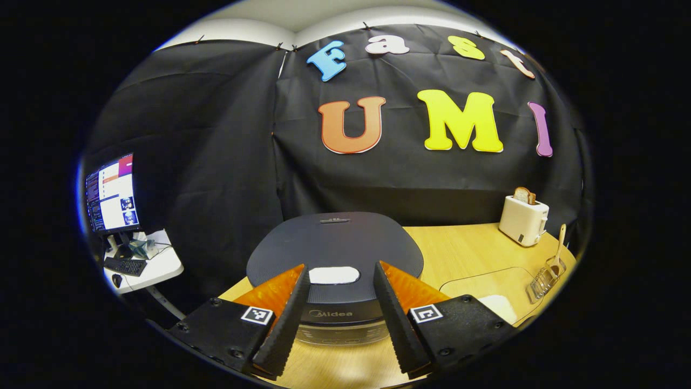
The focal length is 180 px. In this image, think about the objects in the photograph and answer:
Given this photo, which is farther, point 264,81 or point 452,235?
point 264,81

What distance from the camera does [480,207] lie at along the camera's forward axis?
53.8cm

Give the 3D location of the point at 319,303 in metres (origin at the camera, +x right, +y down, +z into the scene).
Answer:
(-0.020, 0.099, 0.113)

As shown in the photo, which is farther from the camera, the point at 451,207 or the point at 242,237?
the point at 242,237

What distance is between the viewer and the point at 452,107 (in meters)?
0.482

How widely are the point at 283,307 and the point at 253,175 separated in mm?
825

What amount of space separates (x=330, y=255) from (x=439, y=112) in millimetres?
679

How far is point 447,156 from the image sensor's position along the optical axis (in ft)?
1.817

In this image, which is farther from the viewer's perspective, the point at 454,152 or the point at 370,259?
the point at 454,152

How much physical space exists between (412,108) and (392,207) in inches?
18.88

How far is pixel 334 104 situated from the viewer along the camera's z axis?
703 millimetres

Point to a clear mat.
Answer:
(486, 281)

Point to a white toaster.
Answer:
(522, 220)

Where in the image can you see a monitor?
(110, 192)

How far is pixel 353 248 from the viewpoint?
0.640 feet

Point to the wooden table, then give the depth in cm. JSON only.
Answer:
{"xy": [459, 251], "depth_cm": 41.7}

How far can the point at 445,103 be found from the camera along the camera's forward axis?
19.32 inches

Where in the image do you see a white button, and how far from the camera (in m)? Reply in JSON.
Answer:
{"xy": [333, 275], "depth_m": 0.147}

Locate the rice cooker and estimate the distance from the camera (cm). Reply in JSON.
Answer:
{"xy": [334, 243], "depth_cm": 20.9}

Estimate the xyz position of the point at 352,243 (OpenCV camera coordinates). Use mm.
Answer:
(10, 67, 206)

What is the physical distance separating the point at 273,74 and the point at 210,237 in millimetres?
1095

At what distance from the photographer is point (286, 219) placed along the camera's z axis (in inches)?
35.03

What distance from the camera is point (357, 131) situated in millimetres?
688
